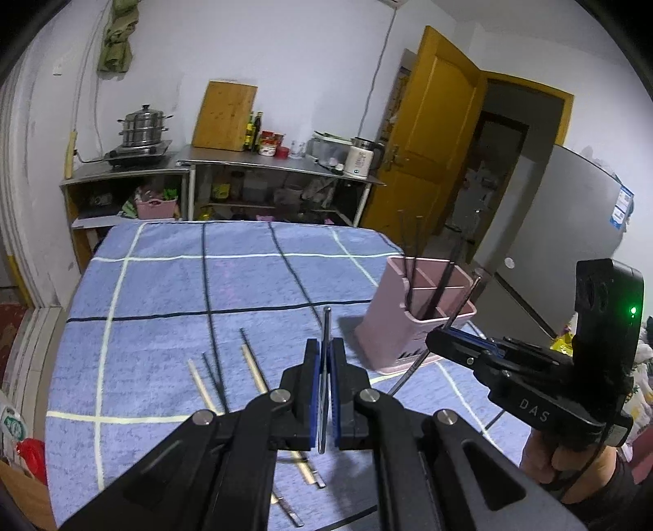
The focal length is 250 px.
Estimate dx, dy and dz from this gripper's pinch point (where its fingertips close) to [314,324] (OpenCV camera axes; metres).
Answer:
(-0.013, 0.033, 0.249)

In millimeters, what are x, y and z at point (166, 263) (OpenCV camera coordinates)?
(-285, -31, 394)

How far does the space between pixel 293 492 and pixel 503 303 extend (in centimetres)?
125.6

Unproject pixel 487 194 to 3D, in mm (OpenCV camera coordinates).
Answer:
(2683, -1408, 3275)

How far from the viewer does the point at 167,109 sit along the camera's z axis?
1.01 m

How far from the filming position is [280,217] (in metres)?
1.50

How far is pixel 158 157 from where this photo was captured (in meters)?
0.87

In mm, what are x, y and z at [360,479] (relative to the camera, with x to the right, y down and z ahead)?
(41, 214, 205)

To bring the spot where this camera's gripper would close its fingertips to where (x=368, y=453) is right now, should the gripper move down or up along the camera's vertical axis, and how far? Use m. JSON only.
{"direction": "down", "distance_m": 0.161}

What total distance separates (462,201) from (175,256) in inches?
152.69

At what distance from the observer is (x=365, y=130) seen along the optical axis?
5.285ft

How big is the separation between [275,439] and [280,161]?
4.683ft

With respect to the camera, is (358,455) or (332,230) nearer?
(358,455)

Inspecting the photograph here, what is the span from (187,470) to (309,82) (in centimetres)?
179.7

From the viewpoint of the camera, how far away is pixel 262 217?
59.94 inches

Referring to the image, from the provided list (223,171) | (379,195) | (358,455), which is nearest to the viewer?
(358,455)

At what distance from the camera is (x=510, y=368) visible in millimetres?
113

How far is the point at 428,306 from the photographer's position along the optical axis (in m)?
0.33

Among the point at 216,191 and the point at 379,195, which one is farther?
the point at 379,195

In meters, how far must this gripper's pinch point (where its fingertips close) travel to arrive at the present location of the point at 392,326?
0.20

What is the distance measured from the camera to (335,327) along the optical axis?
1.260 feet

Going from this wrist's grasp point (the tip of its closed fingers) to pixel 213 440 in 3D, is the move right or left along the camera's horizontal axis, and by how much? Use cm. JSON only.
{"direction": "left", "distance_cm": 3.2}

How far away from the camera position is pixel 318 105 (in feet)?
4.52

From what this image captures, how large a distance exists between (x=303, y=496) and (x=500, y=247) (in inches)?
123.71

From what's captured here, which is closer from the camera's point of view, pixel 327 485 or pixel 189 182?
pixel 327 485

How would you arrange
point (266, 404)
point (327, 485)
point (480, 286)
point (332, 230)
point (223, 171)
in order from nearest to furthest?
point (266, 404) < point (327, 485) < point (332, 230) < point (223, 171) < point (480, 286)

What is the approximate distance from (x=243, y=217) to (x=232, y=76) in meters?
0.95
